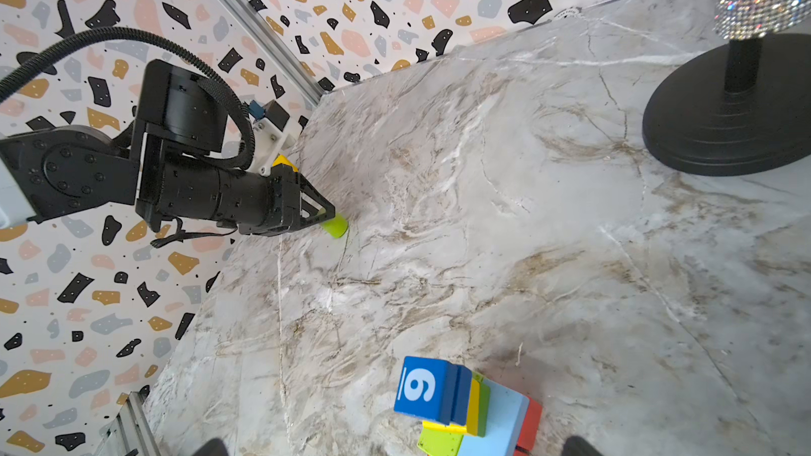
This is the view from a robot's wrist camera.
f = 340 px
Not the length, the width: how wide is the dark blue numbered cube at 427,379?
32 mm.
Please report the distance between the lens and the dark blue numbered cube at 427,379.
186 mm.
